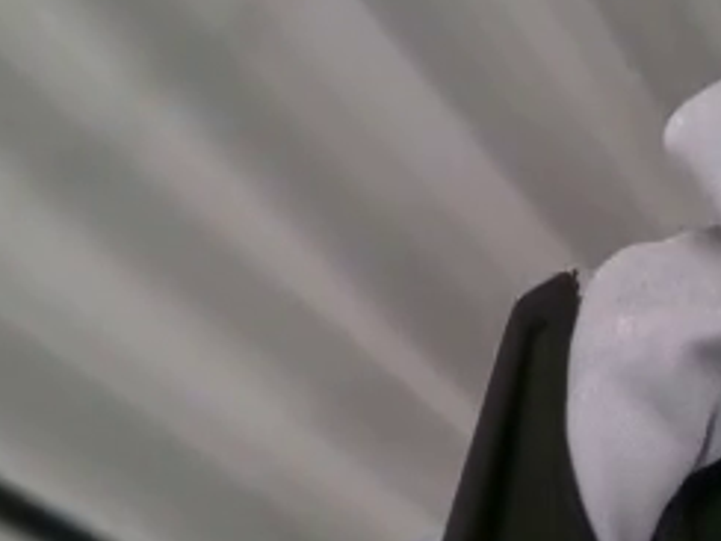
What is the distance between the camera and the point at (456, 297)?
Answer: 1277 millimetres.
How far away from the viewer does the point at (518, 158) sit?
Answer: 1189 millimetres.
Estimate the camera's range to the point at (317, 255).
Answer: 1167 millimetres from the camera.
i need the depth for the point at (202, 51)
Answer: That's 1048 millimetres.
